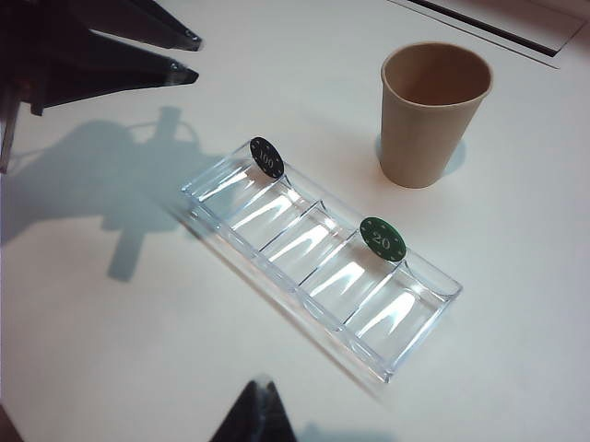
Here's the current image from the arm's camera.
<question>How far is pixel [447, 193] from me, looking through this camera?
(A) 164 mm
(B) 78 mm
(C) 347 mm</question>
<answer>C</answer>
<question>Does pixel [196, 199] sit beyond the 200 mm mark from the camera?
(A) No
(B) Yes</question>
<answer>B</answer>
<question>Guess how far pixel [206, 350] is from the lens.
(A) 278 mm
(B) 84 mm
(C) 46 mm
(D) 153 mm</question>
<answer>A</answer>
<question>Check if pixel [364, 101] is closer to camera than pixel [30, 222].
(A) No
(B) Yes</question>
<answer>A</answer>
<question>Is pixel [365, 27] less than 300 mm away from where the picture was taken?
(A) Yes
(B) No</question>
<answer>B</answer>
